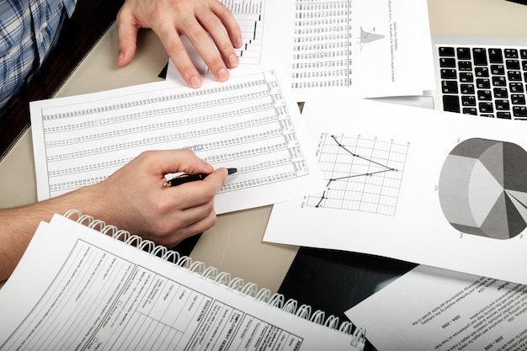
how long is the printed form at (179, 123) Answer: I make the printed form at (179, 123) about 29.0 centimeters.
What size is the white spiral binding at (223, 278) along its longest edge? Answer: Around 30.1 centimeters long.
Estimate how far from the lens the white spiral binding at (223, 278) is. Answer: I'd estimate 71.6 centimeters.
